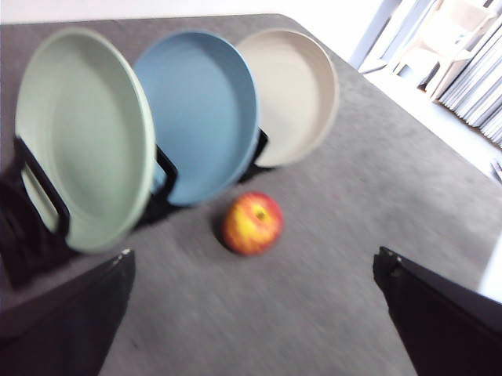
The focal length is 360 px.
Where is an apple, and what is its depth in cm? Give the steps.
Position in the image: (252, 224)
Opposite edges: (233, 251), (271, 198)
Span in pixels = √((271 - 233)² + (251 - 198)²) = 65 px
Actual span ≈ 7.9 cm
Depth = focal length × actual span / span in pixels = 360 × 7.9 / 65 = 43.8 cm
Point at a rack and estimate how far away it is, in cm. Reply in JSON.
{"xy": [32, 224], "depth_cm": 35.7}
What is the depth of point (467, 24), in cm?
253.4
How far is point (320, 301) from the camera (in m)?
0.45
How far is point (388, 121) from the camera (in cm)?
84.3
